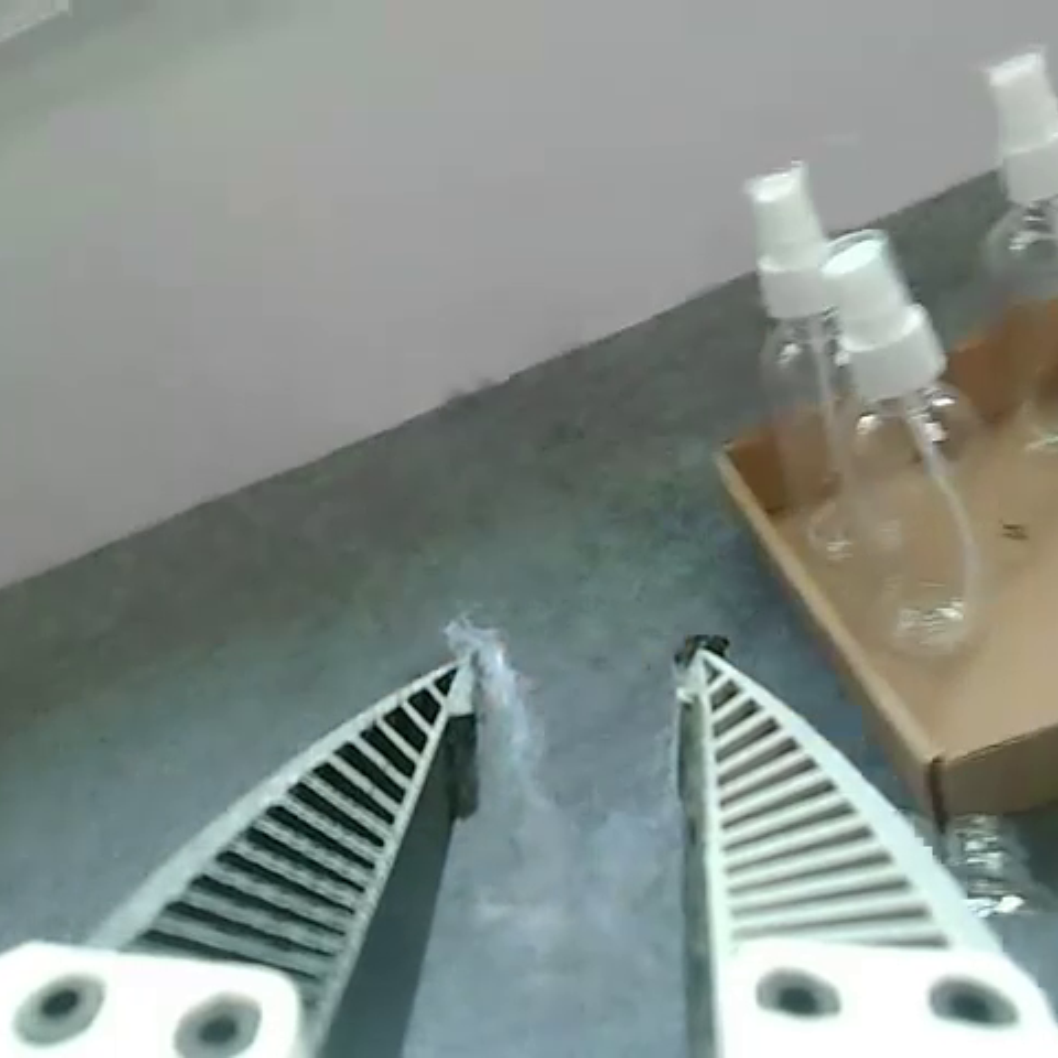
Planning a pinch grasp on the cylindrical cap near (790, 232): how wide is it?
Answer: About 1.8 centimetres across.
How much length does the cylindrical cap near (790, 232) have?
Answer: Roughly 4.4 centimetres.
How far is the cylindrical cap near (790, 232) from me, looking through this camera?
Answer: Roughly 28.7 centimetres.
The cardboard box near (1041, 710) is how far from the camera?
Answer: The camera is 28.8 centimetres from the cardboard box near (1041, 710).
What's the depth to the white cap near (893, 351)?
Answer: Somewhere near 26.3 centimetres.
